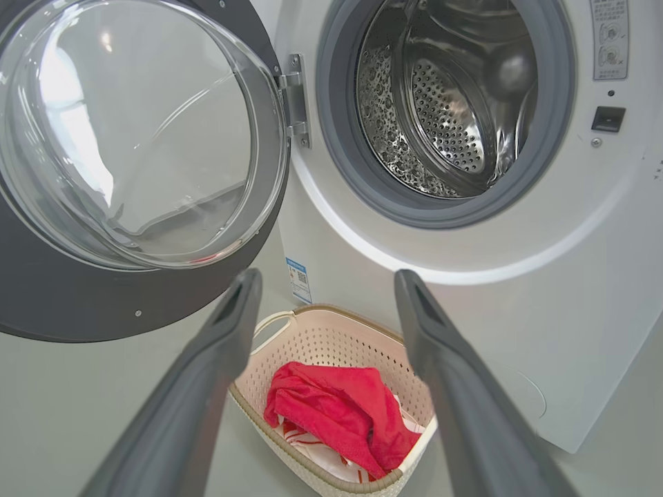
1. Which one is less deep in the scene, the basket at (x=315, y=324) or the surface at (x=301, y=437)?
The surface at (x=301, y=437).
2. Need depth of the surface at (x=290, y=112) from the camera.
~531 mm.
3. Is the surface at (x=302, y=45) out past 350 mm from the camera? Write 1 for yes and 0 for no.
1
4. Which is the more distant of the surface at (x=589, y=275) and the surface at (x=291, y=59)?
The surface at (x=291, y=59).
